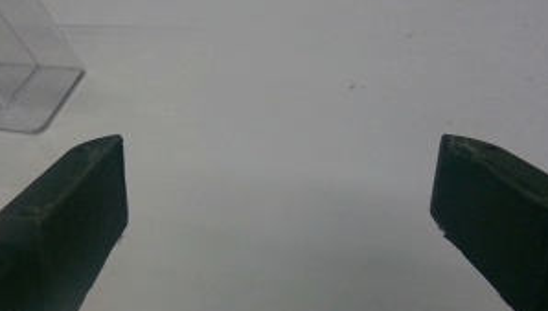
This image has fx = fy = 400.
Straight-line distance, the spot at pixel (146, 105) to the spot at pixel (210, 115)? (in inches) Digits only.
1.7
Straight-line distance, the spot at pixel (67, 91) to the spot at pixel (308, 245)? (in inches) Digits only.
7.5
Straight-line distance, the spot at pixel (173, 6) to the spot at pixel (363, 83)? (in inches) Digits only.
6.4
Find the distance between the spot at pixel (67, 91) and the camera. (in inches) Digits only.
10.0
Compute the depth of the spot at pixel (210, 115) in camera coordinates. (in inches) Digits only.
8.8
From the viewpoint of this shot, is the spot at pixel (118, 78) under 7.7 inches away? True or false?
false
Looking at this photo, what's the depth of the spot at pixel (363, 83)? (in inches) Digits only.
8.8
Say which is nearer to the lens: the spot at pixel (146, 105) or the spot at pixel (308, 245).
spot at pixel (308, 245)
